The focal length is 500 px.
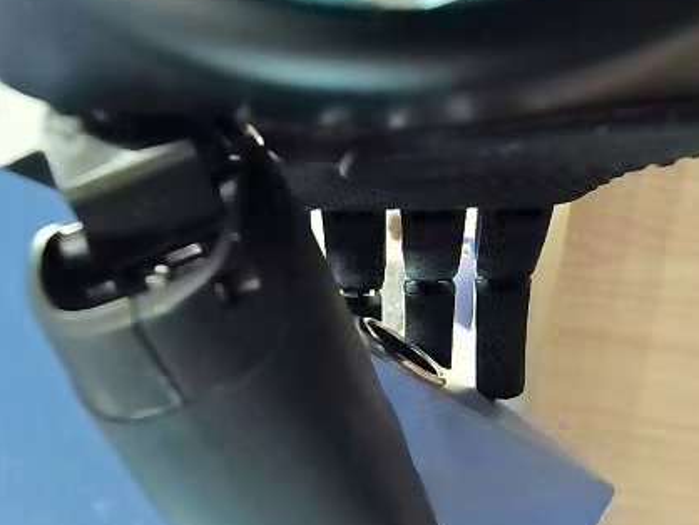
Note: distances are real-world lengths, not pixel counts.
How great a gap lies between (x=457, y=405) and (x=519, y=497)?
0.096 feet

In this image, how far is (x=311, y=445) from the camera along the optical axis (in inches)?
2.40

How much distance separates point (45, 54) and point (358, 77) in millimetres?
32

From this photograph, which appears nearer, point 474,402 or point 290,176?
point 290,176

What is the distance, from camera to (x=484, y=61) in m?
0.052

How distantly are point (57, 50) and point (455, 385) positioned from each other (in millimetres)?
112

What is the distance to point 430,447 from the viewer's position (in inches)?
4.39

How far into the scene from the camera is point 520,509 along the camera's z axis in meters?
0.119

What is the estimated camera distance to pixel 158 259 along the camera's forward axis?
0.191ft

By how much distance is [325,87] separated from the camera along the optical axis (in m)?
0.053

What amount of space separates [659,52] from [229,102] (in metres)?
0.043

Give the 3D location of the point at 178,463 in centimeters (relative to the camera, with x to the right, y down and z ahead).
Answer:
(-2.1, 2.5, 6.1)

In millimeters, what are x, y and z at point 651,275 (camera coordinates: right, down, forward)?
(320, 14, 528)

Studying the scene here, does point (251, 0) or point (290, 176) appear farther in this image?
point (290, 176)

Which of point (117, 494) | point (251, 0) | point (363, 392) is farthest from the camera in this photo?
point (117, 494)

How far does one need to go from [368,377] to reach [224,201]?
3.2 cm

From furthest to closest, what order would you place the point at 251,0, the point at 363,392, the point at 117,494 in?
the point at 117,494 → the point at 363,392 → the point at 251,0

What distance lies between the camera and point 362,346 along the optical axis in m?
0.073

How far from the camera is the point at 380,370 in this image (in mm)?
109

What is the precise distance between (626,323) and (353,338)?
0.557 metres

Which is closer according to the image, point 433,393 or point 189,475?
point 189,475

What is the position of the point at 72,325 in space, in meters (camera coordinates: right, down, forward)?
(-0.031, 0.007, 0.057)

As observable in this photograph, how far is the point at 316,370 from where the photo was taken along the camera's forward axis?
0.062 metres
